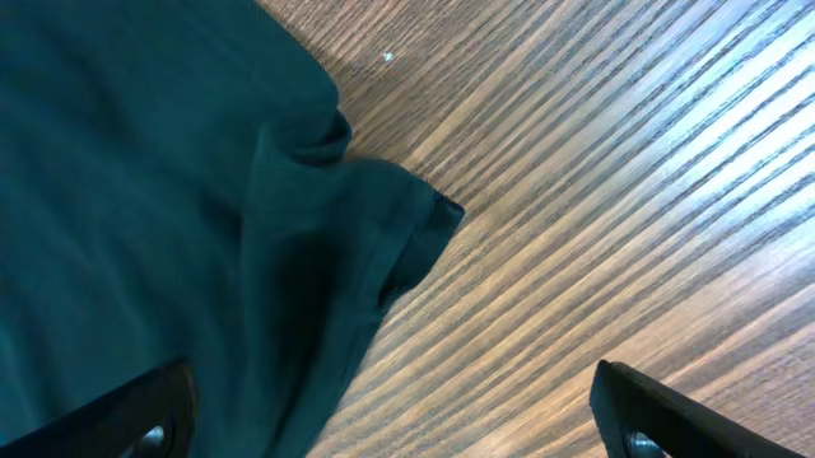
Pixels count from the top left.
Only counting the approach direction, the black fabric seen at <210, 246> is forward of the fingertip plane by 6.6 centimetres.
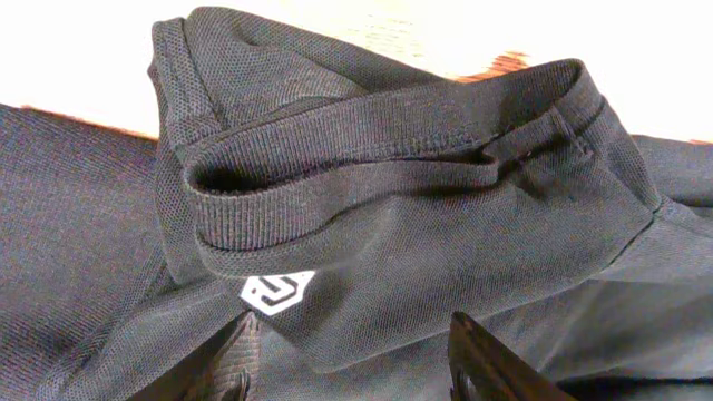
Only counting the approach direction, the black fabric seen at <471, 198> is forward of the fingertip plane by 6.1 centimetres.
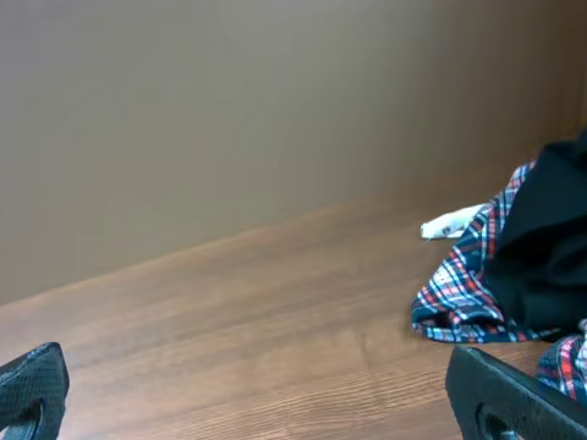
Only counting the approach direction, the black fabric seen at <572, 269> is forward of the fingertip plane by 17.7 centimetres.
